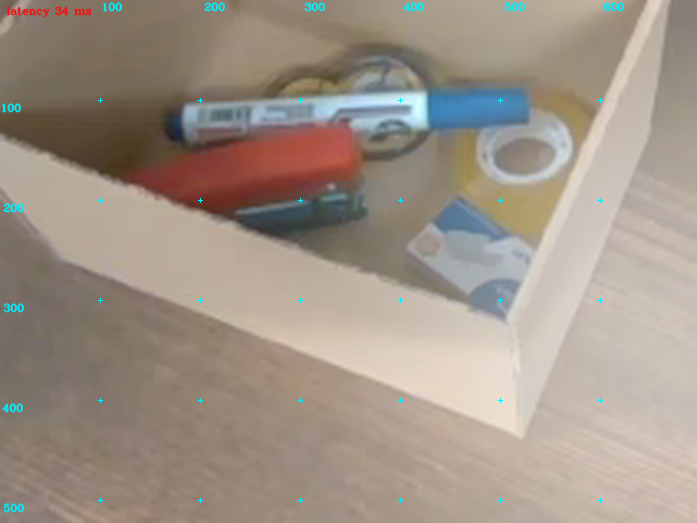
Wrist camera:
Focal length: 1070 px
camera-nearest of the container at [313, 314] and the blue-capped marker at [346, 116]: container
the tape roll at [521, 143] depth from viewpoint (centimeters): 40.9
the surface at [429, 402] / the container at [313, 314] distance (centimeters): 6.2
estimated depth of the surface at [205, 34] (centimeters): 45.8
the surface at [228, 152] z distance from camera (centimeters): 40.1
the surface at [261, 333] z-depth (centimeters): 40.6
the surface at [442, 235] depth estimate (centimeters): 39.6
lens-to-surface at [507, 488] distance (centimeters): 36.9
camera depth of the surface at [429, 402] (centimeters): 38.6
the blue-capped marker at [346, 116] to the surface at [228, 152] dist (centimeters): 4.5
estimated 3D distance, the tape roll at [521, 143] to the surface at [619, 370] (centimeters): 9.6
